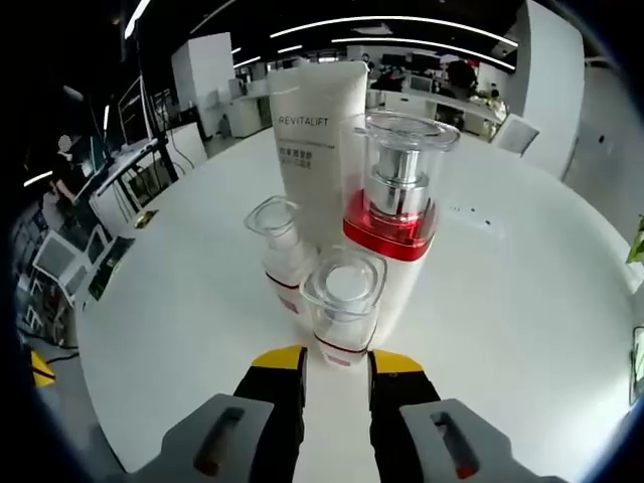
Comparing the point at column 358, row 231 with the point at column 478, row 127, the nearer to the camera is the point at column 358, row 231.
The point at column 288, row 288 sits 12 cm from the camera.
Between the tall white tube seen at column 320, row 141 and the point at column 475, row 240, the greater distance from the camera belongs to the point at column 475, row 240.
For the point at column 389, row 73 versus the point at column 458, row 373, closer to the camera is the point at column 458, row 373.
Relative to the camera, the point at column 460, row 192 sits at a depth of 32 cm.
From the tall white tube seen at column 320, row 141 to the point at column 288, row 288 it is 8 cm.
